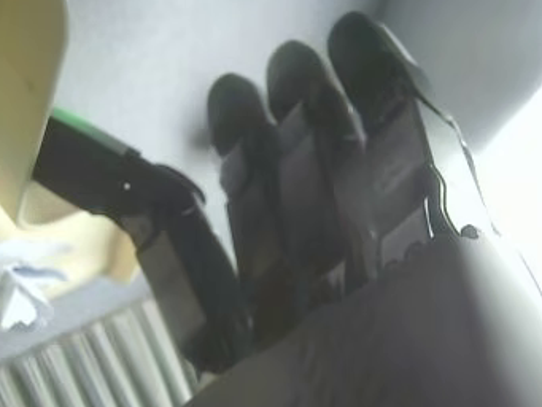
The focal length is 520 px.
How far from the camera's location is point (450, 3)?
0.29 meters

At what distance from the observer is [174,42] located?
20.9 centimetres

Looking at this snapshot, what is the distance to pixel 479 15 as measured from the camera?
0.930 ft

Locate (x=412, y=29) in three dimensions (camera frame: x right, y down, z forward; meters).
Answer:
(0.082, -0.100, 0.315)

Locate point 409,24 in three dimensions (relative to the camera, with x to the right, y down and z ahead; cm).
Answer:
(8.0, -10.3, 31.6)

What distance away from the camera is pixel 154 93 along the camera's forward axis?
219mm

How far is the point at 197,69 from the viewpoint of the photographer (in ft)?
0.76

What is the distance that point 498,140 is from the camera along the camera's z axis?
1.045 ft

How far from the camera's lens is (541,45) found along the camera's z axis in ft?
0.89

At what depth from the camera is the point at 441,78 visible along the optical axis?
316 millimetres

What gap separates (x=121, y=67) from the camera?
19.6 centimetres
